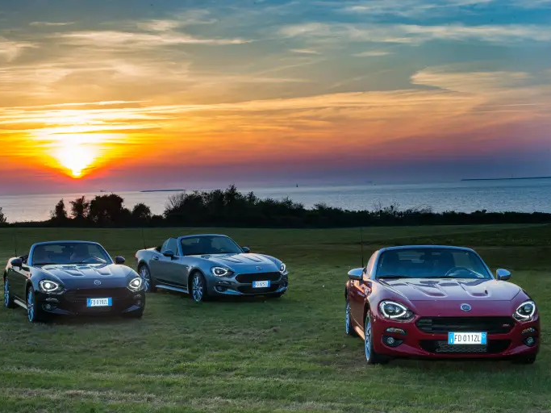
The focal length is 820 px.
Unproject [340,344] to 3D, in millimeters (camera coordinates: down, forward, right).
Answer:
(1956, 11705, 918)

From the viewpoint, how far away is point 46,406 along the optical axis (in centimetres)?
792

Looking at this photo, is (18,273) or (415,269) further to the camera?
(18,273)

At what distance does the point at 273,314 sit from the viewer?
50.2ft

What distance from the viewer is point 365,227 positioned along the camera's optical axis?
168 ft

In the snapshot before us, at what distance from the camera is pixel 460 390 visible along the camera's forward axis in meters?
8.61

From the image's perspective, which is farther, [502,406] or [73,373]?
[73,373]

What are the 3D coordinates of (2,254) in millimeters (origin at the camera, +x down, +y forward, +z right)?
(2043, 35003, -11639)

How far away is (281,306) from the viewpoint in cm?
1656

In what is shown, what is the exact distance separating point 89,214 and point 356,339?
51848mm

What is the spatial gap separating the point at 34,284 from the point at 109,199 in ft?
163

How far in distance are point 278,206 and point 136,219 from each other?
10405 mm

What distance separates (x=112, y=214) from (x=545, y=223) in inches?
1203

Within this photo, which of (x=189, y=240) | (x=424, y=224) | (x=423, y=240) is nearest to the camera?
(x=189, y=240)

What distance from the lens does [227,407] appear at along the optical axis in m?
7.81

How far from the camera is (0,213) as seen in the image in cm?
7044

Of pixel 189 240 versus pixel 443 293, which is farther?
pixel 189 240

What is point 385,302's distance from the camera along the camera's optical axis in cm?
994

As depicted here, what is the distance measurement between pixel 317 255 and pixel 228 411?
24.1 m

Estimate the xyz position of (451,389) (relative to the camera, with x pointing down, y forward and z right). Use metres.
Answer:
(1.93, 8.70, 1.86)

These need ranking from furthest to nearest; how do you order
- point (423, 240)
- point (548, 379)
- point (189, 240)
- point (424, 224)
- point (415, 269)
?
point (424, 224) → point (423, 240) → point (189, 240) → point (415, 269) → point (548, 379)

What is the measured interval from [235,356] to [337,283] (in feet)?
34.2

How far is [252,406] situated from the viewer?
26.0 feet
